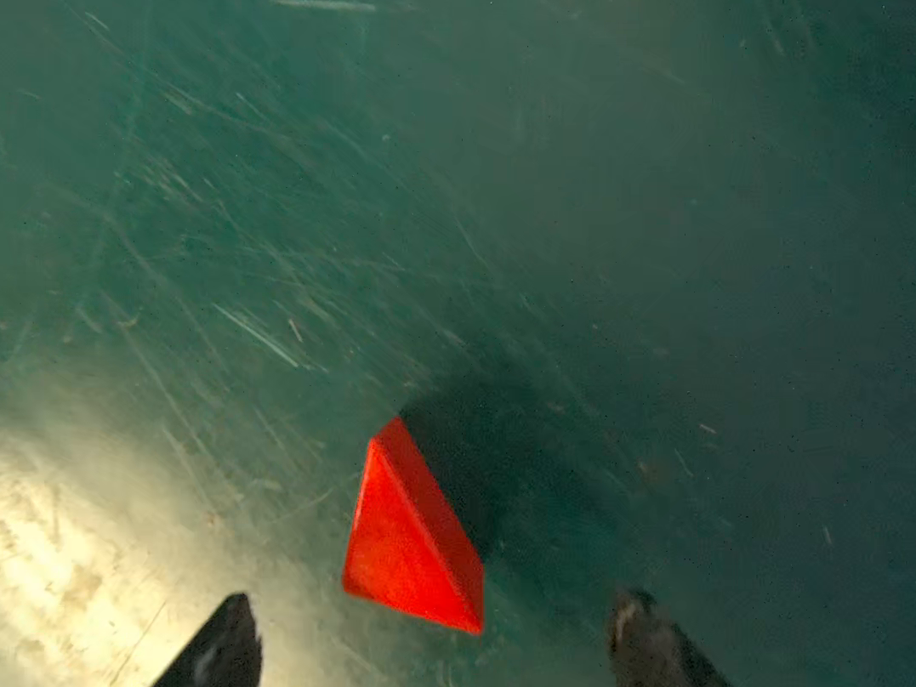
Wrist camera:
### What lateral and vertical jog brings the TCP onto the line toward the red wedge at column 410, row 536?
I'd say 0.3 in left and 0.4 in up.

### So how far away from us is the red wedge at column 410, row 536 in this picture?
About 4.1 in.

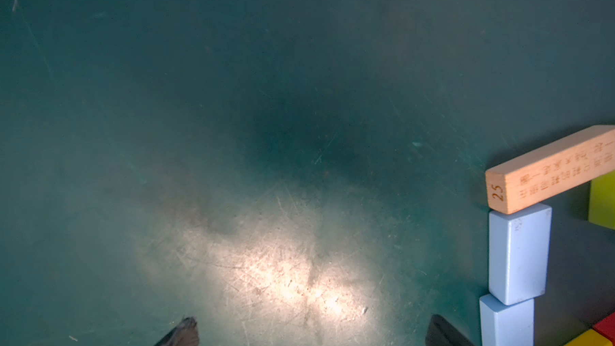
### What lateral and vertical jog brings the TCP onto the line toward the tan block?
I'd say 5.4 in right and 1.3 in up.

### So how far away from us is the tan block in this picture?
About 5.2 in.

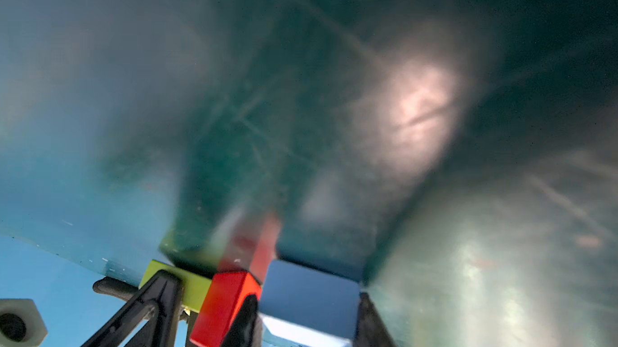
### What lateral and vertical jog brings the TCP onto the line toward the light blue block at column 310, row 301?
I'd say 0.0 in right and 0.6 in up.

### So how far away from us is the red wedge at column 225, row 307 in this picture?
About 5.1 in.

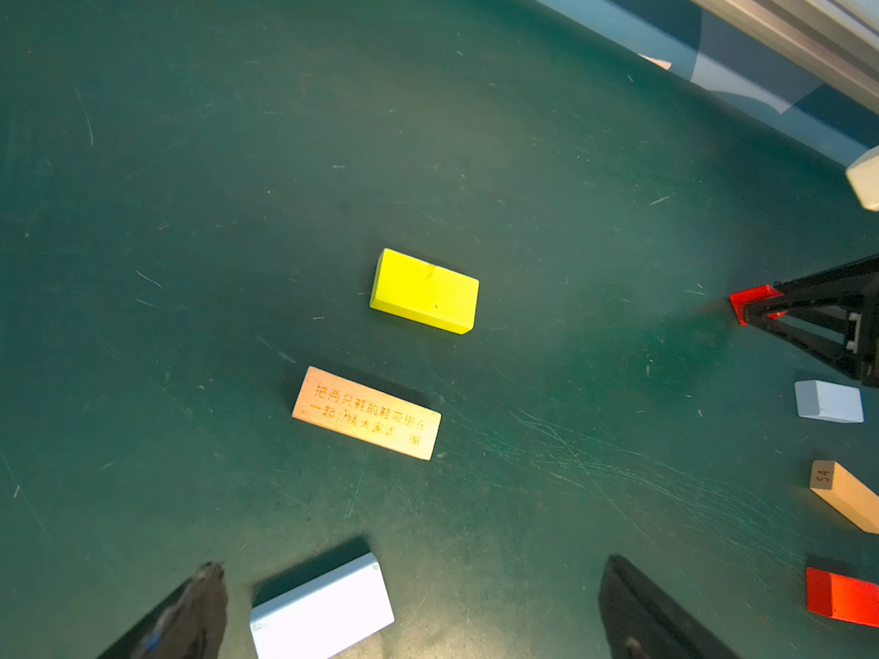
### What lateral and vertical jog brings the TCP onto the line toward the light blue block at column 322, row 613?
I'd say 1.6 in left and 3.5 in down.

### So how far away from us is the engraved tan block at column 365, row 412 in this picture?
About 7.4 in.

